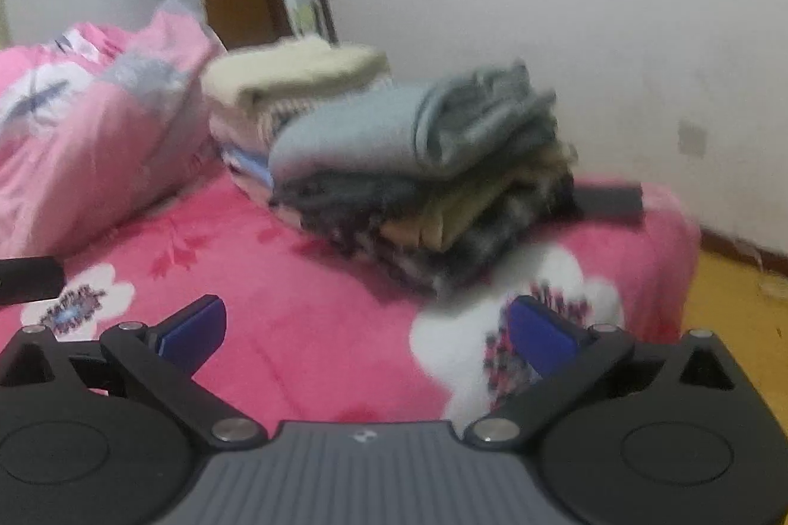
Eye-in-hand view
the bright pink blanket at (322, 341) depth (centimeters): 38.7
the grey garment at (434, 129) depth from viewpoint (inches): 13.5
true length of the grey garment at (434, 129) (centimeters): 30.1
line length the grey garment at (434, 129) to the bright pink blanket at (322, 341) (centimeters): 20.9
